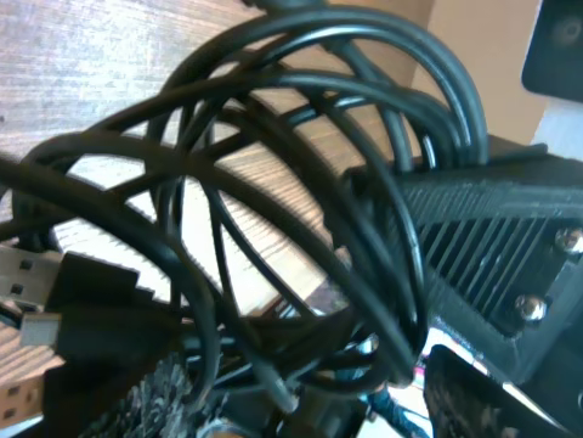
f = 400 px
Check whether the distance from the camera to the spot at x=289, y=263 exceeds 40 cm.
A: Yes B: No
A
From where this photo was taken, how far away is the spot at x=513, y=122?
A: 125.8 cm B: 67.3 cm
B
How much distance lies between the spot at x=289, y=263 and the spot at x=45, y=359, point to point?
A: 32.1 cm B: 64.0 cm C: 127.5 cm
A
Estimate the distance that separates the spot at x=513, y=318 and the spot at x=573, y=239.
A: 2.6 cm B: 5.0 cm
A
camera to the spot at x=513, y=318 longer than camera to the spot at x=45, y=359?
A: No B: Yes
A
The spot at x=573, y=239 or the spot at x=239, y=271: which one is nearer the camera?
A: the spot at x=239, y=271 B: the spot at x=573, y=239
B
Based on this photo, what's the distance between the spot at x=239, y=271 and the spot at x=533, y=158?
A: 33.9 cm B: 11.7 cm C: 19.9 cm
A
